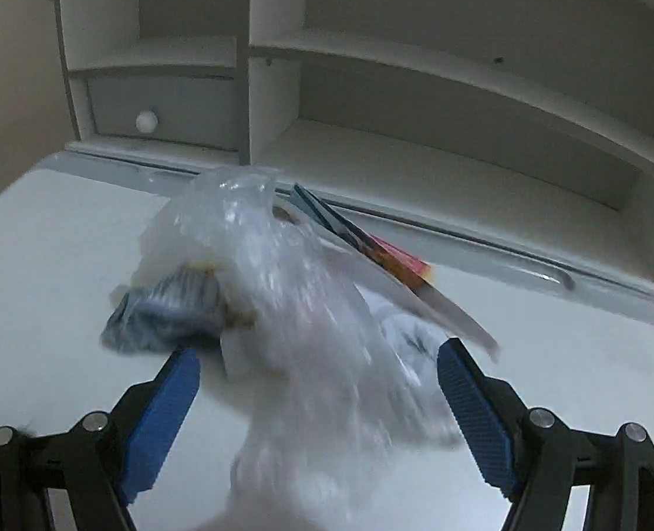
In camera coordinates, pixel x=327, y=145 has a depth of 39 centimetres.
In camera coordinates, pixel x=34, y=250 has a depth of 24 centimetres.
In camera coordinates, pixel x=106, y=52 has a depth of 34 centimetres.
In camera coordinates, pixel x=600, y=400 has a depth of 19 centimetres.
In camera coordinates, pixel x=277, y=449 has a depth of 17 centimetres.
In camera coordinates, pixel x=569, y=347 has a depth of 23 centimetres.
